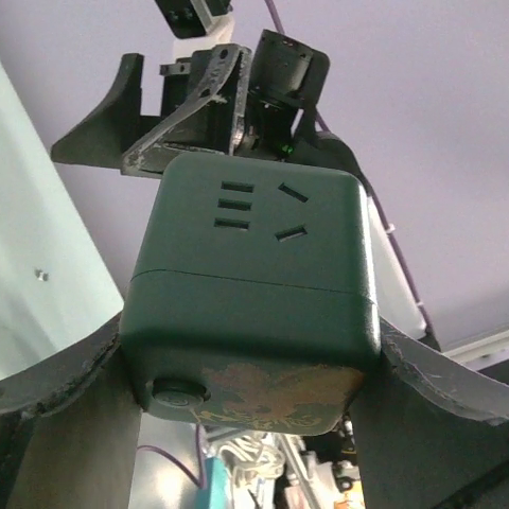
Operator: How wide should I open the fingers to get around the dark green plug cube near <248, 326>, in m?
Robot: Somewhere near 0.055 m.
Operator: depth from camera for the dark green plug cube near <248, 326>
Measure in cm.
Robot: Depth: 9.4 cm.
